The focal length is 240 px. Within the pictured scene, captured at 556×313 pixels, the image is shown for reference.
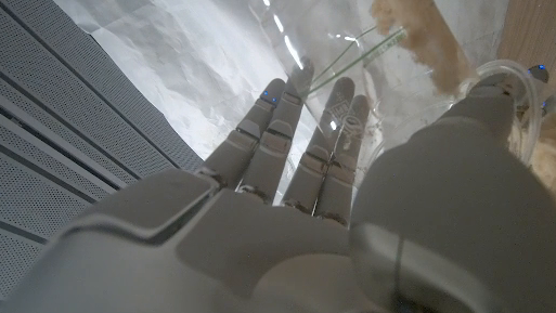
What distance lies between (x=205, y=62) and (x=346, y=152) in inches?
22.01

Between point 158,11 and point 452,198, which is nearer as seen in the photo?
point 452,198

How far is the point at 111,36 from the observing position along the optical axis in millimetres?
576

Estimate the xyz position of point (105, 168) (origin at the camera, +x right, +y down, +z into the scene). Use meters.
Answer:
(-0.818, 0.051, 1.273)

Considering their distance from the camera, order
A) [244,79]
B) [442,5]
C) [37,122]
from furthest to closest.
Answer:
[37,122] → [244,79] → [442,5]

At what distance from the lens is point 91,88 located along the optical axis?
4.129 ft

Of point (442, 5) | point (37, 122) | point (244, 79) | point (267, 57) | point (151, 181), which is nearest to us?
point (151, 181)

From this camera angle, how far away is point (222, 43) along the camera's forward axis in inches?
21.21

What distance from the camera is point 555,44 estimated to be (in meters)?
0.27

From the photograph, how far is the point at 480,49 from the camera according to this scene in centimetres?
41.2

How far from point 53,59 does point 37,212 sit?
0.59 metres

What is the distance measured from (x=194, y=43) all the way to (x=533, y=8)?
618mm

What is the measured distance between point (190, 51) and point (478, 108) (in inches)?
24.21

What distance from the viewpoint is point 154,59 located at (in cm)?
60.3

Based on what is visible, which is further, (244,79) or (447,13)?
(244,79)

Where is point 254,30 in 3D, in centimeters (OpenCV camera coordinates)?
(-4.3, -22.4, 46.9)

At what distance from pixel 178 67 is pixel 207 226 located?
62.9 centimetres

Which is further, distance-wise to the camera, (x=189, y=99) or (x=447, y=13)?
(x=189, y=99)

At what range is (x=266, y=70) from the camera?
542 mm

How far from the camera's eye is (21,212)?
1071 millimetres

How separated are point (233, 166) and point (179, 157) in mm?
1470

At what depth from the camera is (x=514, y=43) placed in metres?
0.36

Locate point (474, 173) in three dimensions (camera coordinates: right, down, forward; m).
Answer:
(0.042, 0.003, 0.046)
